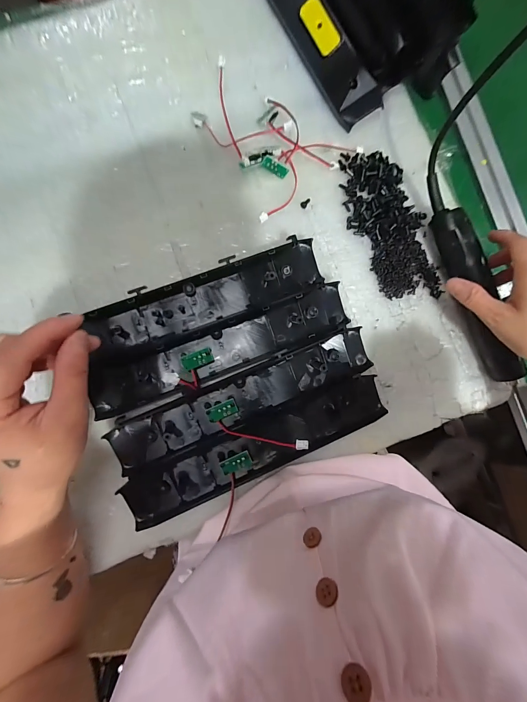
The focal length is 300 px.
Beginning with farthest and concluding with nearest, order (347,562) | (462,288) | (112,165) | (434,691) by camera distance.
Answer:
(112,165), (462,288), (347,562), (434,691)

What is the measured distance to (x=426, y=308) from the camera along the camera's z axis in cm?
34.8

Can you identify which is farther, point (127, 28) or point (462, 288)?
point (127, 28)

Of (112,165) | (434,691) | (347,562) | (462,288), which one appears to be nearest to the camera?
(434,691)

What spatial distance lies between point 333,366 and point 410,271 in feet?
0.47

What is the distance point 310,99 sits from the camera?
0.35 m

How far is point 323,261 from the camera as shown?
13.42 inches

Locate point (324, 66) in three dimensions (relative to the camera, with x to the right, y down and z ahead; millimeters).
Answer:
(69, -323, 341)

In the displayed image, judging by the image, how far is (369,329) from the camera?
34.1cm

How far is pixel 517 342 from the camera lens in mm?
271

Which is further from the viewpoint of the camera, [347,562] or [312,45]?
[312,45]

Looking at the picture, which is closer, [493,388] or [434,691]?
[434,691]

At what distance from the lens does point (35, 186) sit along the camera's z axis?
1.059 feet

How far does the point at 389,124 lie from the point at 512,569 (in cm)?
43.6

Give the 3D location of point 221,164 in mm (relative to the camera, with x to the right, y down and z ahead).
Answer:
(-47, -209, 338)

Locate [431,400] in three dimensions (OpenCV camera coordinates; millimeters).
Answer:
(189, 56, 340)

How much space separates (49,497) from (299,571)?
0.17m

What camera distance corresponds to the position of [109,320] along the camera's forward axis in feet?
0.98

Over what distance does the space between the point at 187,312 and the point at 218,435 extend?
135 millimetres

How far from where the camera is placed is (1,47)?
33.2 centimetres

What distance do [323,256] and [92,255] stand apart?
24.8 centimetres

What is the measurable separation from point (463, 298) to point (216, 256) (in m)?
0.26

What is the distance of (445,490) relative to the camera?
104.8 centimetres
